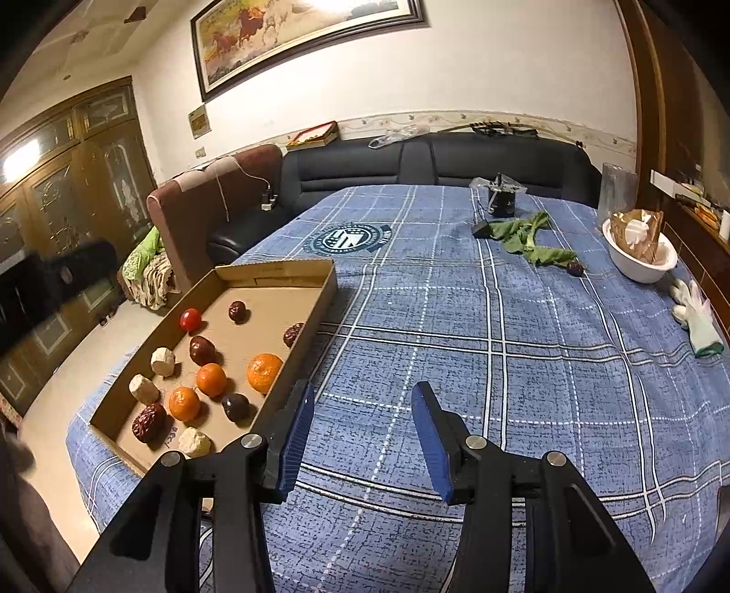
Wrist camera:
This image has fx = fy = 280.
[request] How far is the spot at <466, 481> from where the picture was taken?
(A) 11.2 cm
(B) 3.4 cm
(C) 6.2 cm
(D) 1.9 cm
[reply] (C) 6.2 cm
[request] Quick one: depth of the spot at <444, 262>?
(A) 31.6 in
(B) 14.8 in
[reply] (B) 14.8 in
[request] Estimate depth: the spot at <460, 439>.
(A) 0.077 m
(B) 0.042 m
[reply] (A) 0.077 m
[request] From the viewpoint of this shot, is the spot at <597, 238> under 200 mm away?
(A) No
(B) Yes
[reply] (A) No
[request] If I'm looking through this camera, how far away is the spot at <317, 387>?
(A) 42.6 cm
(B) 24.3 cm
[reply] (B) 24.3 cm
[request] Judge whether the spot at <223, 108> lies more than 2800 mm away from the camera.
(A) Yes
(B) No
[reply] (B) No
